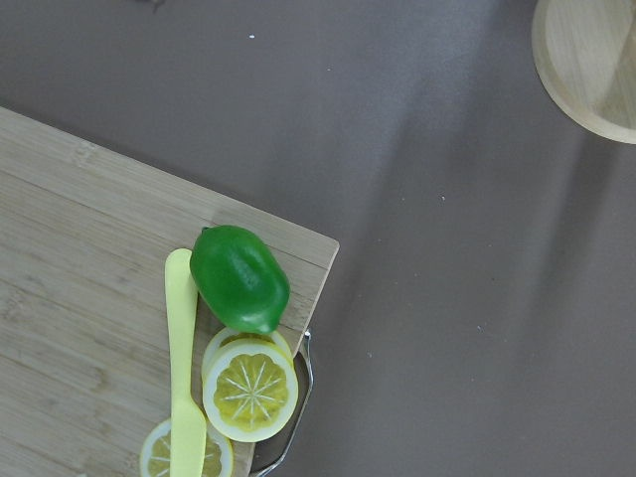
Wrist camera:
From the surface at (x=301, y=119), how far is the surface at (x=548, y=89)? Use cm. 17.5cm
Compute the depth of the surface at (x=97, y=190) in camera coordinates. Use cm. 31.5cm
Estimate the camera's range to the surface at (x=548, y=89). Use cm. 32.4cm
